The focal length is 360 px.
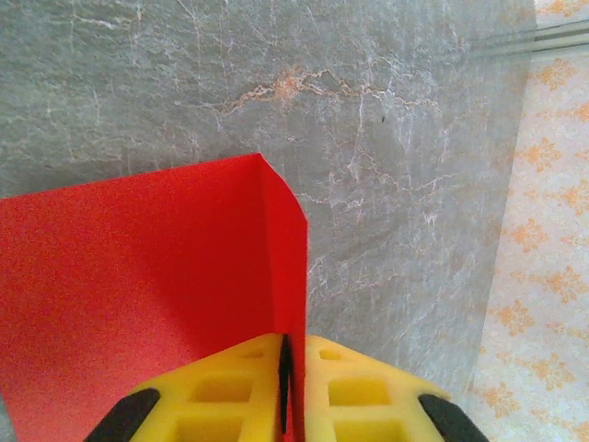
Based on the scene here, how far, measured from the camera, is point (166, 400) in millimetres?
64

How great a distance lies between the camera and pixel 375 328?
0.816ft

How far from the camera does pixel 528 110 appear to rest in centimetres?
62.9

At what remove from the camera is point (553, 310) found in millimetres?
571

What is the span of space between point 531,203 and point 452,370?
1.112 ft

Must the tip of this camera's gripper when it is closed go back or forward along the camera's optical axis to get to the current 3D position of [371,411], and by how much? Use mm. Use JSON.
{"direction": "back", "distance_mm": 34}

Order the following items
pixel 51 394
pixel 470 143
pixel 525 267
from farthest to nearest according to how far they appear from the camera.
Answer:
pixel 525 267 → pixel 470 143 → pixel 51 394

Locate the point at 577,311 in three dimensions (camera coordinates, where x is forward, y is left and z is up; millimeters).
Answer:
(554, -444, -139)

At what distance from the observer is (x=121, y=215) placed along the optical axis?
0.10 meters

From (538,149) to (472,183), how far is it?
12.51 inches

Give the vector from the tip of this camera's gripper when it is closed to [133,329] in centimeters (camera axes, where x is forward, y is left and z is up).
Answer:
(1.4, 4.8, 0.3)

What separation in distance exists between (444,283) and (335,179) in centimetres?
24.2

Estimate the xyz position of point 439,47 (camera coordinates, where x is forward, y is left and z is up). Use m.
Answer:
(0.269, -0.112, 0.131)

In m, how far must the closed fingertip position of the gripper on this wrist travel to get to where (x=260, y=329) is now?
0.06

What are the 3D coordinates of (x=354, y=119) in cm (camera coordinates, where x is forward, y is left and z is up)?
(19.1, -3.4, 5.4)

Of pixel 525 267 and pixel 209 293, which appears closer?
pixel 209 293

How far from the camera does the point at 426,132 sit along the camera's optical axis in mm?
273

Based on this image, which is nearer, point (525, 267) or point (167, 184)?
point (167, 184)

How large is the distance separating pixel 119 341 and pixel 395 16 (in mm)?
218

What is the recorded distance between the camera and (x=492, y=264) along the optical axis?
56.2 cm

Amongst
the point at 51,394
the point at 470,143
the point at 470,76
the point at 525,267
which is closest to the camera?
the point at 51,394

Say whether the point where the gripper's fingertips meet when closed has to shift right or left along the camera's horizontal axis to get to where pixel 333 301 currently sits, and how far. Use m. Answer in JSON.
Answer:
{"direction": "right", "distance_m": 0.023}

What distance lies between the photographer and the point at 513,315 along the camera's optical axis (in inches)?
23.75

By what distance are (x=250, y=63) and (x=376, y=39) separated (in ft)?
0.33

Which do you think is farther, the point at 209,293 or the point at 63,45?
the point at 209,293

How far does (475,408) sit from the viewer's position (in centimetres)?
62.2

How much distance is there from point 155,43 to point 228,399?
0.313ft
